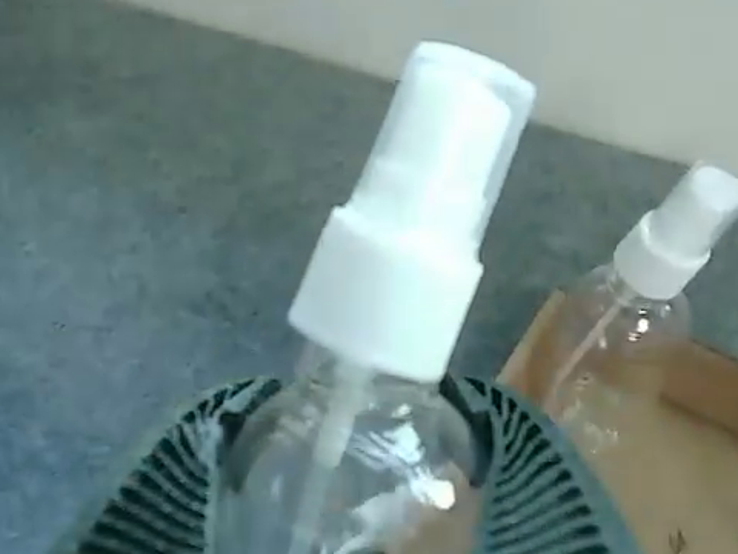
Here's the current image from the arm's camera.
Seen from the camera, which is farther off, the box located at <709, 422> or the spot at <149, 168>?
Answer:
The spot at <149, 168>
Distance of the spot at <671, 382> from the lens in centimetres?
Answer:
29.3 centimetres
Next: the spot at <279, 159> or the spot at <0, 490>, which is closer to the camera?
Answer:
The spot at <0, 490>
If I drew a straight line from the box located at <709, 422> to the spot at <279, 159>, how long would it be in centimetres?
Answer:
27.0 centimetres
